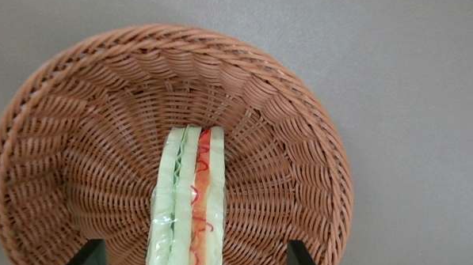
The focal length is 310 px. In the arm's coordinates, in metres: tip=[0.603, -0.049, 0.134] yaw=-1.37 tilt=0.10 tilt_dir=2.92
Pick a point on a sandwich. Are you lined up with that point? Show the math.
Sandwich: at (188, 229)
Going straight down, the gripper lands at: (207, 197)
Offset right in the image: about -0.012 m
Offset up in the image: about -0.015 m
Image right, in the arm's axes = (cos(yaw), sin(yaw)) = (cos(-1.37), sin(-1.37)) = (0.199, -0.980)
Image up, in the arm's axes = (-sin(yaw), cos(yaw)) = (0.980, 0.199)
Move = offset right * image right + offset up * image up = -0.012 * (0.199, -0.980) + (-0.015) * (0.980, 0.199) = (-0.017, 0.009) m
Target = tip + move = (0.603, -0.049) + (-0.017, 0.009) = (0.586, -0.040) m
Length of the move = sqrt((-0.017)^2 + 0.009^2) = 0.019 m
Lined up (within 0.02 m)? 0.019 < 0.02, so yes
